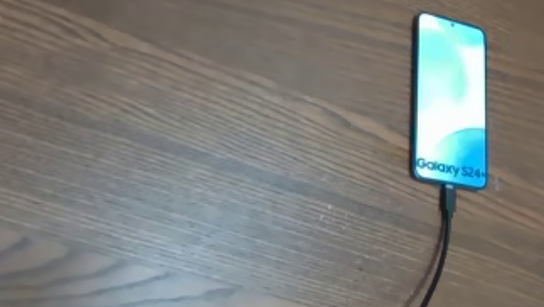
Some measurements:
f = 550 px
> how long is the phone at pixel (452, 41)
Around 15 cm
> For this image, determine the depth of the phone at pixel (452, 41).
Around 50 cm
